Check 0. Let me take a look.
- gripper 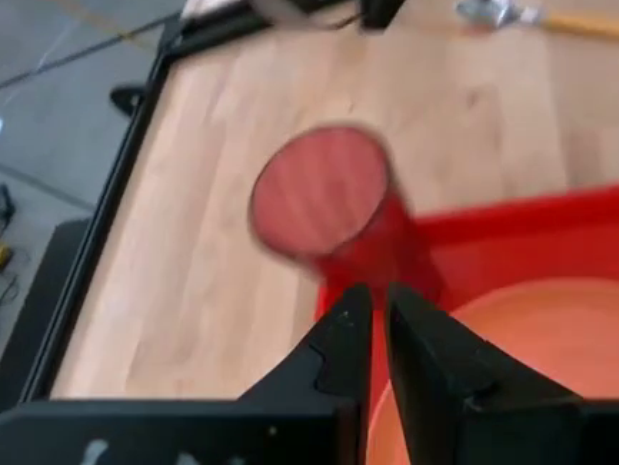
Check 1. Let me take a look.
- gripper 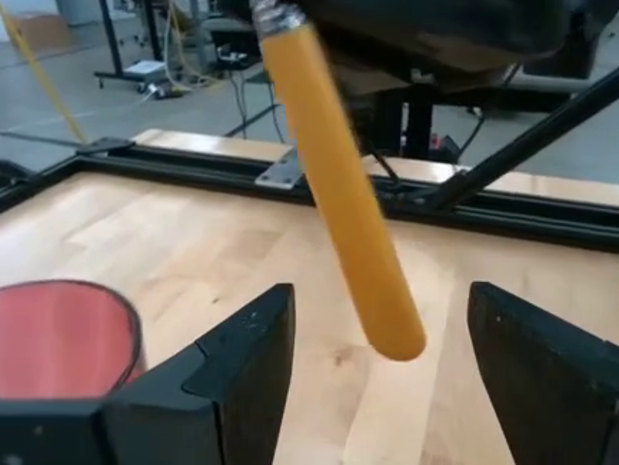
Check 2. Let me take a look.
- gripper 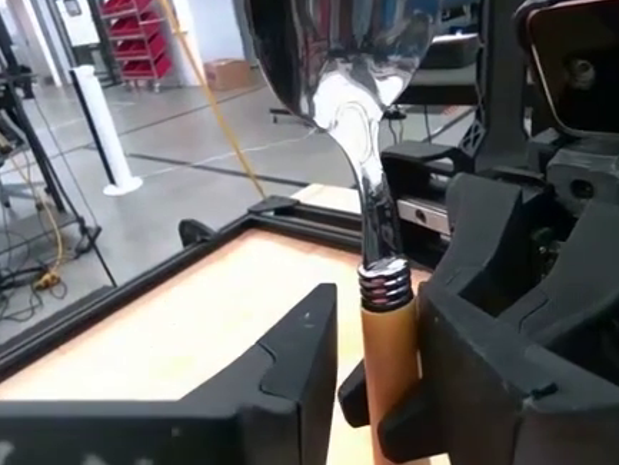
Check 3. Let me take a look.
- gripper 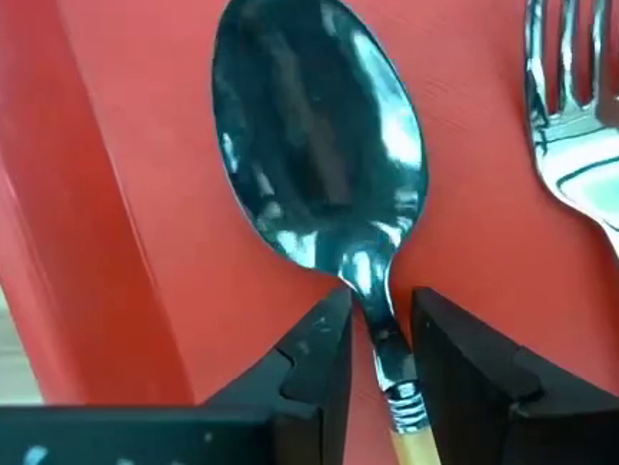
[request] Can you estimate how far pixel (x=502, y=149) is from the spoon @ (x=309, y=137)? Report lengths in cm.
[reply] approx. 4.2cm
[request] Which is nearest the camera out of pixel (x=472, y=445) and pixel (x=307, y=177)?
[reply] pixel (x=472, y=445)
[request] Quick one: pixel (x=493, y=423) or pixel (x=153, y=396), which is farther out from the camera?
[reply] pixel (x=153, y=396)
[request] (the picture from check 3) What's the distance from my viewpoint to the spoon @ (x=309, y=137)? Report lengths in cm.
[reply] approx. 9.6cm
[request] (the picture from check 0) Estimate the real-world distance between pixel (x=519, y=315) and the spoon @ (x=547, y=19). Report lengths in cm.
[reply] approx. 30.3cm
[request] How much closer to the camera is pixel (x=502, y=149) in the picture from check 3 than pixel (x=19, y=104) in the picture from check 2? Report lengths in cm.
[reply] 276.0cm
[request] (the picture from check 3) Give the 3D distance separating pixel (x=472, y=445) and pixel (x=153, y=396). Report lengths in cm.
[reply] approx. 7.6cm
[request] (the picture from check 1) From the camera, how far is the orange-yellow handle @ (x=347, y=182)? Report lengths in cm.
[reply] approx. 10.8cm
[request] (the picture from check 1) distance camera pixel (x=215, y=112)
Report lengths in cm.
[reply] approx. 392.0cm
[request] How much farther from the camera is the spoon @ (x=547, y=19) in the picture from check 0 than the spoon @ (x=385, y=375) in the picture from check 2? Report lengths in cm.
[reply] 33.5cm
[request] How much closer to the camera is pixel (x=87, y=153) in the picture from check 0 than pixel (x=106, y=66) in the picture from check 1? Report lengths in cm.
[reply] 255.7cm
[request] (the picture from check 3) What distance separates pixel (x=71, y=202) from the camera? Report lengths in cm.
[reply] approx. 10.3cm
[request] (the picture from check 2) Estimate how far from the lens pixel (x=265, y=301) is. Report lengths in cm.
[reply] approx. 56.5cm
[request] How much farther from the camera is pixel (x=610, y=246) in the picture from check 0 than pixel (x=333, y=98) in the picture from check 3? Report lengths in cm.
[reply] 22.4cm
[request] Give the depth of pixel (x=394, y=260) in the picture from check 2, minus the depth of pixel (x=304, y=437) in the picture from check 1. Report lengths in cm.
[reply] -20.4cm
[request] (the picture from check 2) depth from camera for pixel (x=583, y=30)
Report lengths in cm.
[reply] approx. 11.2cm
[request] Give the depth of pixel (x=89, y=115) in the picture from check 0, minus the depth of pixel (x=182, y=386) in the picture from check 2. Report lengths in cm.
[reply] 253.9cm
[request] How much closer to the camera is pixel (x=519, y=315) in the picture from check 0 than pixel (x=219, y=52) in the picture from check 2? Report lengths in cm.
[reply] 630.3cm
